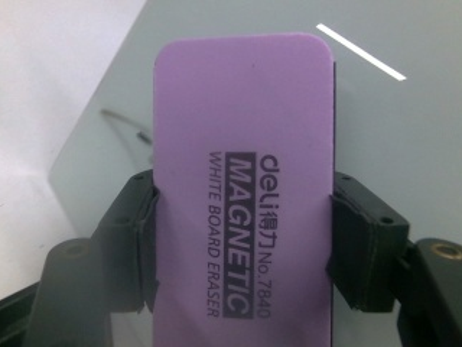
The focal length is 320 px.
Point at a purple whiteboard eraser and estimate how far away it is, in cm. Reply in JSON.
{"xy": [243, 88], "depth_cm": 7.8}
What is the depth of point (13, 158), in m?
0.197
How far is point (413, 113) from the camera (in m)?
0.095
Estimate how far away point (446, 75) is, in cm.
9.1
